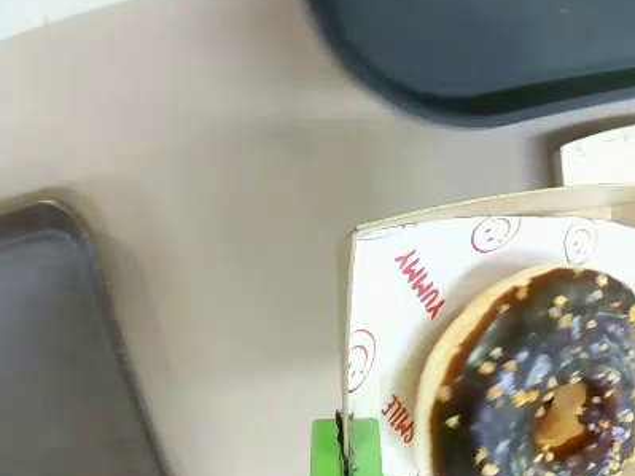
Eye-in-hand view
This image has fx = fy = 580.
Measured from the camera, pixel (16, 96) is 13 inches away.
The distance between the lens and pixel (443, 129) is 14 inches.
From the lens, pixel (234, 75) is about 13 inches away.
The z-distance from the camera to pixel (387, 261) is 5 inches.
